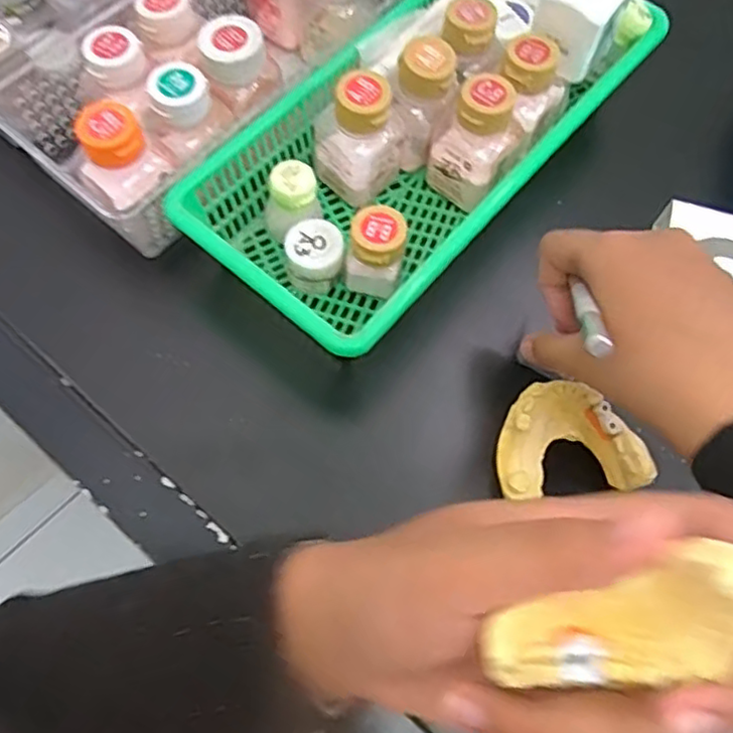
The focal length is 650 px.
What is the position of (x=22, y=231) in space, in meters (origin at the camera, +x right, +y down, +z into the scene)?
(-0.267, -0.105, 0.504)

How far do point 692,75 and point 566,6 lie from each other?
0.878ft

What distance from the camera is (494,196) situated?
0.341 meters

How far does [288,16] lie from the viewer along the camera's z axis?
0.417 m

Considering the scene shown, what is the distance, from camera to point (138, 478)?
1.062 feet

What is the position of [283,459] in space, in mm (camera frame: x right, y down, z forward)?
(-44, 49, 344)

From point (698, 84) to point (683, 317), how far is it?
0.420 m

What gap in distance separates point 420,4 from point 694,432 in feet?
1.003

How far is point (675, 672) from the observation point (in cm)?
14.1

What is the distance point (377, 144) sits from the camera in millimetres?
353

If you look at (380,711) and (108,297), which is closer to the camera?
(380,711)

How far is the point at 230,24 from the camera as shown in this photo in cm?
35.0

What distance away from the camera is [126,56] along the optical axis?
13.24 inches

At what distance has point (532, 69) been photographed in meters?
0.347

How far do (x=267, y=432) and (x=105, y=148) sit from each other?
16.2 centimetres

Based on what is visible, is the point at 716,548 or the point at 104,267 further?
the point at 104,267

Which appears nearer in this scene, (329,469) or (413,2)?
(329,469)

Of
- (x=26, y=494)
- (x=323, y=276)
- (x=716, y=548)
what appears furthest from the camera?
(x=26, y=494)

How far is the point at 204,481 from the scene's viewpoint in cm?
33.1

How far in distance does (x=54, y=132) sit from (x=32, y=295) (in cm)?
18.2

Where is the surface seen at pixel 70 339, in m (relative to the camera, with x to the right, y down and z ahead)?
(-0.243, -0.022, 0.532)

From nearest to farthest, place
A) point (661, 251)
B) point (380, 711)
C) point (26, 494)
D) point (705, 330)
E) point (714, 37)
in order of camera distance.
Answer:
point (705, 330) → point (661, 251) → point (380, 711) → point (714, 37) → point (26, 494)

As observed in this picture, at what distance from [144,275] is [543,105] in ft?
1.129
